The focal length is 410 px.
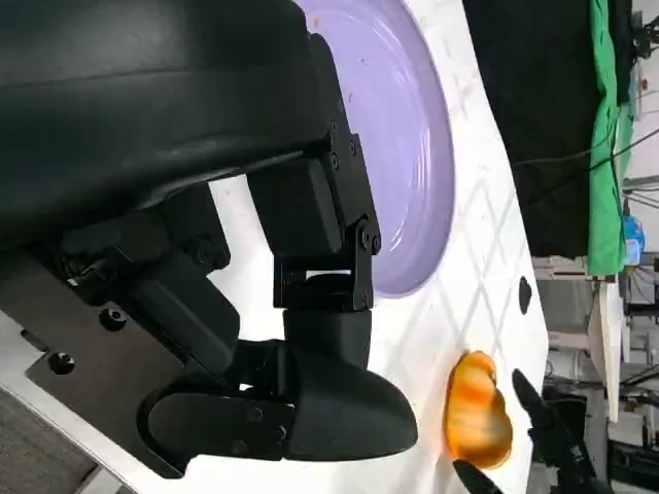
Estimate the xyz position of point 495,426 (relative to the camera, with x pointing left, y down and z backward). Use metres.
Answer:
(-0.148, 0.165, -0.371)

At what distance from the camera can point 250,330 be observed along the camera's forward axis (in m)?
0.20

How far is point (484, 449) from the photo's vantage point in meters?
0.36

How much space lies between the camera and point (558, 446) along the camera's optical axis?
354 millimetres

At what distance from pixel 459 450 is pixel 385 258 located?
215 millimetres

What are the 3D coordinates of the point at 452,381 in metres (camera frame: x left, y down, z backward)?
(-0.114, 0.129, -0.392)

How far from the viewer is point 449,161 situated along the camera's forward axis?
0.33 m

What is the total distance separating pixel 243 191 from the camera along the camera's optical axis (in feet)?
0.66

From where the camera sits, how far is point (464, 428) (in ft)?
1.21

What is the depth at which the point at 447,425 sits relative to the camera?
37.6cm

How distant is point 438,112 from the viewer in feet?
1.08
